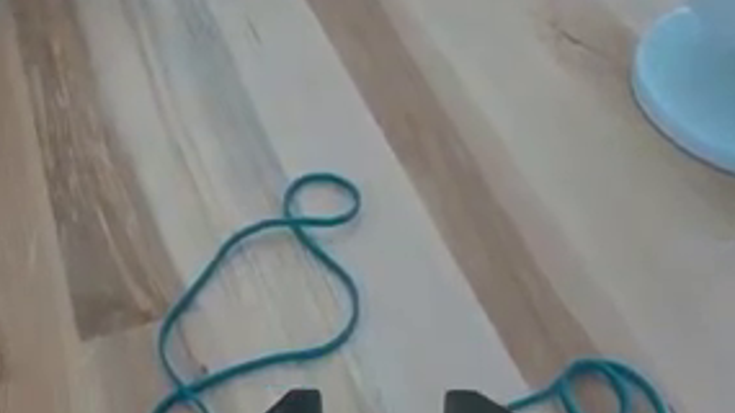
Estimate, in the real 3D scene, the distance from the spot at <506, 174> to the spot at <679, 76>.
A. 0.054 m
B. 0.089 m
B
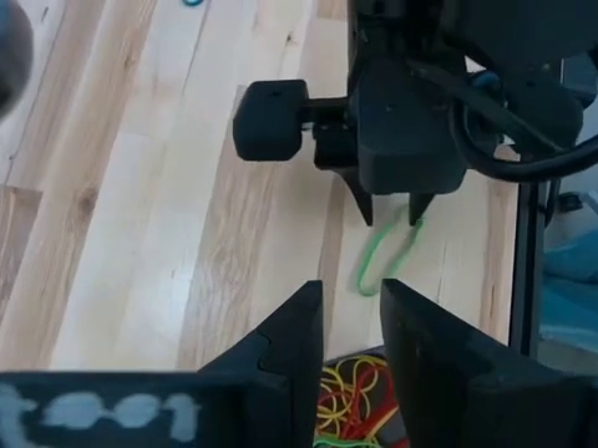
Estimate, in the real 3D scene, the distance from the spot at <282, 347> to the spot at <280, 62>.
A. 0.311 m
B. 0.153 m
A
